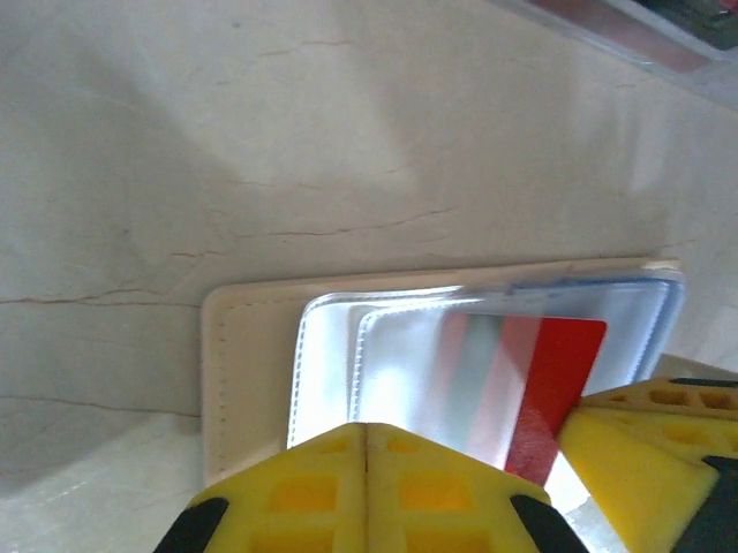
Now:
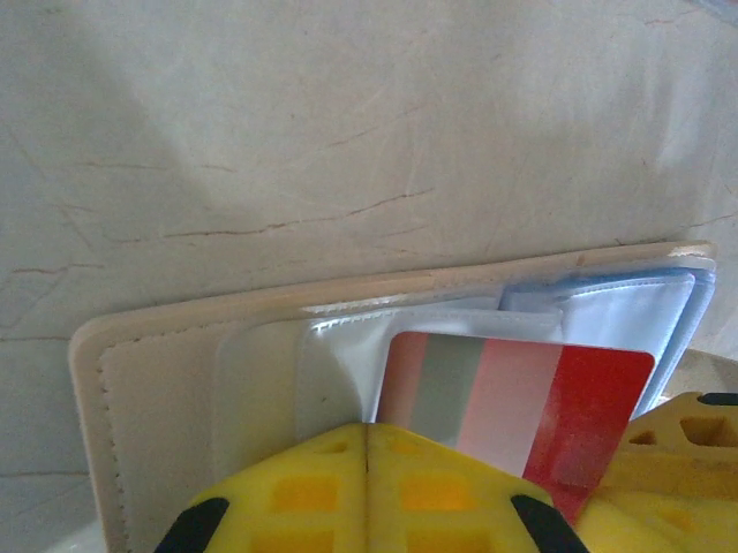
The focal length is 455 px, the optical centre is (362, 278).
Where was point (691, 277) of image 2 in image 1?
[664, 284]
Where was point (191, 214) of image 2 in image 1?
[288, 219]
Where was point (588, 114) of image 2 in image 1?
[573, 154]
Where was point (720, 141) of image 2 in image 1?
[681, 177]
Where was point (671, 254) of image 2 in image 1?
[646, 266]
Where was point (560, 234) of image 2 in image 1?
[553, 248]
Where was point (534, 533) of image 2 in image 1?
on the gripper
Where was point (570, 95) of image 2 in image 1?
[558, 139]
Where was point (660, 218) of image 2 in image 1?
[635, 238]
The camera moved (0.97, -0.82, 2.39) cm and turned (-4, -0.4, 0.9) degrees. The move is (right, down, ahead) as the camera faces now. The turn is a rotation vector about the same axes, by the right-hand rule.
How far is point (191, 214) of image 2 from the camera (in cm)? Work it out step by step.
In image 1: (288, 219)
Lens distortion: small
Without the rotation = (288, 219) rotated by (4, 0.4, -0.9) degrees = (289, 188)
Parallax in x = 289 − 191 = 98 px
Pixels from centre = 289 − 362 = -73 px
Depth = (focal length × move right − pixels from centre × move ahead) / parallax = (455 × 0.97 − (-73) × 2.39) / 98 = (441.35 − (-174.47)) / 98 = 615.82 / 98 = 6.3 cm
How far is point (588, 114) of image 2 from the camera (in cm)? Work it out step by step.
In image 1: (573, 154)
Lens distortion: small
Without the rotation = (573, 154) rotated by (4, 0.4, -0.9) degrees = (579, 115)
Parallax in x = 579 − 588 = -9 px, too small to triangulate
Depth ≈ 9.1 cm
